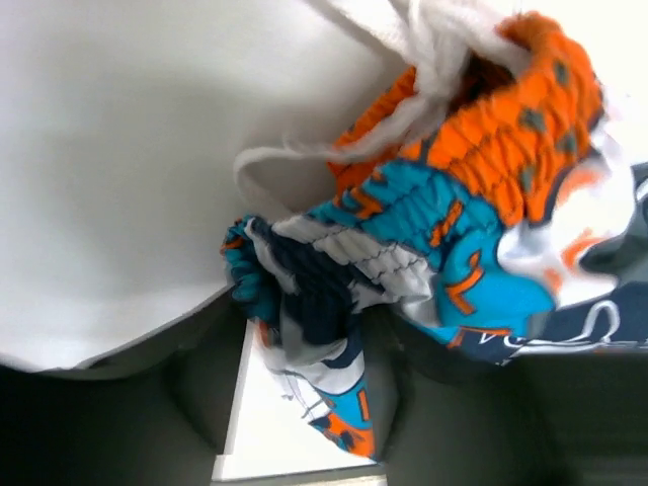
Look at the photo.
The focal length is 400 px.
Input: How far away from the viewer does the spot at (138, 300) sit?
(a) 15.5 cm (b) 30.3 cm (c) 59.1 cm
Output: a
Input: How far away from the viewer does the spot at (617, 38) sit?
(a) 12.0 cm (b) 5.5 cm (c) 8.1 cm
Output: a
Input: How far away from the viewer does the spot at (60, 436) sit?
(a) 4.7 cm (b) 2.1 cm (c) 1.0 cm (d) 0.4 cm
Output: a
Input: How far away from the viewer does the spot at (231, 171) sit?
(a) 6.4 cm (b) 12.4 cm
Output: b
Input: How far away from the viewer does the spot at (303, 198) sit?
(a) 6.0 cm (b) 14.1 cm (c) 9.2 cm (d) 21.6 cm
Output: b
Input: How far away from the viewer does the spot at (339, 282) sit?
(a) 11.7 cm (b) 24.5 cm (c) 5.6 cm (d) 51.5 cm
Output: a
